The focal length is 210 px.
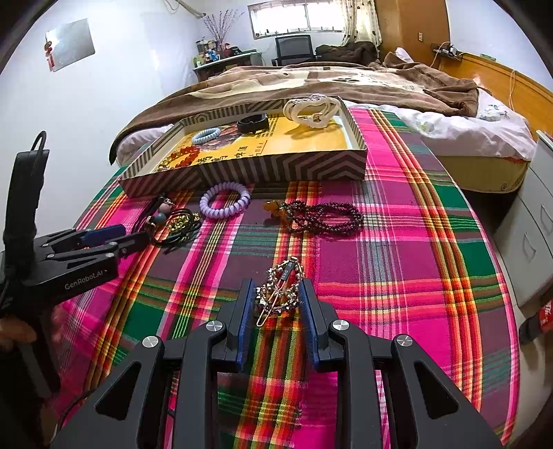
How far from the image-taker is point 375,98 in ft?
1.932

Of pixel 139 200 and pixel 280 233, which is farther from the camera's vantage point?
pixel 139 200

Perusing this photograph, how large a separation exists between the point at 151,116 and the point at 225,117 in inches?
22.01

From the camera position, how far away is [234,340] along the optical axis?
0.239 ft

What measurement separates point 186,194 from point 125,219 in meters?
0.098

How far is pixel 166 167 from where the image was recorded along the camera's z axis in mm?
298

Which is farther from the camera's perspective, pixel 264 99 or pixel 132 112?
pixel 132 112

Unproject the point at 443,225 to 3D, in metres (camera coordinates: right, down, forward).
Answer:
(0.152, -0.006, 0.147)

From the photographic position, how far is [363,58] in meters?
1.557

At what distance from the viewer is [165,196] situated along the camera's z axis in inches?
9.50

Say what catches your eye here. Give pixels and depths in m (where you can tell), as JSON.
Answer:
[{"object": "dark bead bracelet", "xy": [321, 218]}, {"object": "brown blanket", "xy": [311, 83], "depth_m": 0.723}]

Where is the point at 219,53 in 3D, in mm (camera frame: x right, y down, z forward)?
(-695, -2231, 1880)

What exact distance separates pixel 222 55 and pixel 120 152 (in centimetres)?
224.8

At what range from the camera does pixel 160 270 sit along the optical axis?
0.547ft

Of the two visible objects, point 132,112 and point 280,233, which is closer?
point 280,233

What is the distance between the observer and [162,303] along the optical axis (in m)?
0.144

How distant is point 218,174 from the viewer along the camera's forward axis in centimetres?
21.7

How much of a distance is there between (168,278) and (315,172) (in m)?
0.168
